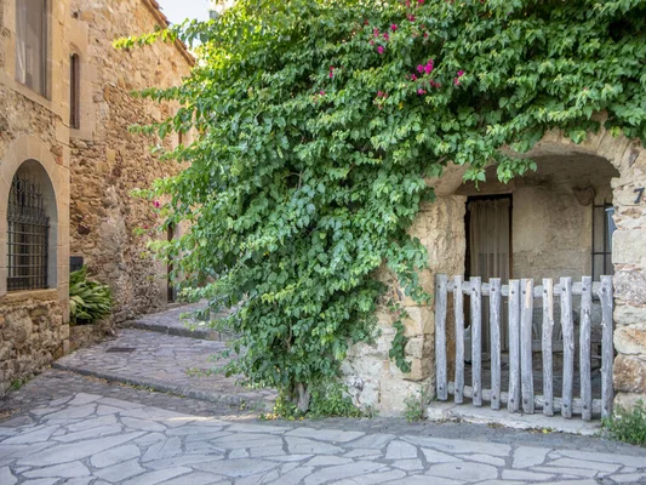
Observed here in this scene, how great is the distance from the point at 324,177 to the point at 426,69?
3.75 feet

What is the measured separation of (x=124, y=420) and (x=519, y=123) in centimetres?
399

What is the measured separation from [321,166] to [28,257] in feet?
14.3

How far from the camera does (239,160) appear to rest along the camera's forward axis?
15.2 feet

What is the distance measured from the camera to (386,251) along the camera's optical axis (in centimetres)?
457

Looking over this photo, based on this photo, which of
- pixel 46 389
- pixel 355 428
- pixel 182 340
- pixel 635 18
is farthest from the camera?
pixel 182 340

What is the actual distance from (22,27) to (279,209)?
446cm

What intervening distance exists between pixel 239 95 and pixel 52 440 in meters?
3.10

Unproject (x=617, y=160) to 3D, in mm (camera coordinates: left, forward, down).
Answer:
(-2038, 4051, -566)

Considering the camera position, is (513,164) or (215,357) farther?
(215,357)

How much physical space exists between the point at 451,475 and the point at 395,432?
0.96m

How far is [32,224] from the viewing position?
23.7ft

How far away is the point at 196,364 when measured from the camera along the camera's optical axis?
24.0 feet

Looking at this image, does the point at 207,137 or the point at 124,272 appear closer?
the point at 207,137

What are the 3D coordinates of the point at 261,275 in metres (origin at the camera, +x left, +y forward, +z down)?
(0.51, 4.93, 0.28)

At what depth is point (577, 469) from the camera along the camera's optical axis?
11.4 ft

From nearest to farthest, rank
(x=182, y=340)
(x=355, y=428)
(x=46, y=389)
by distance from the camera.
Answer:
(x=355, y=428) → (x=46, y=389) → (x=182, y=340)

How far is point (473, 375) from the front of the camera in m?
4.72

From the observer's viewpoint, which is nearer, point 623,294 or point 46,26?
point 623,294

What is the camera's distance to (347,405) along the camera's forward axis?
195 inches

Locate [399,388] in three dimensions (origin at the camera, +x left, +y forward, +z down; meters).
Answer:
(-0.62, 4.80, 1.19)

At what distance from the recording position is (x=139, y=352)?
8207 millimetres

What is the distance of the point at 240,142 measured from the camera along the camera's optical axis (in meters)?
4.74
